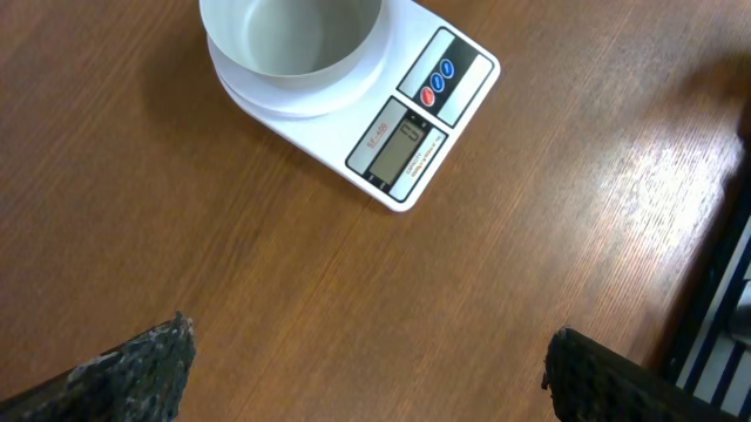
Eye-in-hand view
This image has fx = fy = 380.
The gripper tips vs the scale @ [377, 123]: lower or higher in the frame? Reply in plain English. In the frame, the gripper tips appear lower than the scale @ [377, 123].
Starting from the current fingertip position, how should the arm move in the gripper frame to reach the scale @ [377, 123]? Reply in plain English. The gripper-frame move from the fingertips to the scale @ [377, 123] is 0.001 meters to the right, 0.003 meters up and 0.226 meters forward.
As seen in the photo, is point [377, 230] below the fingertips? No.
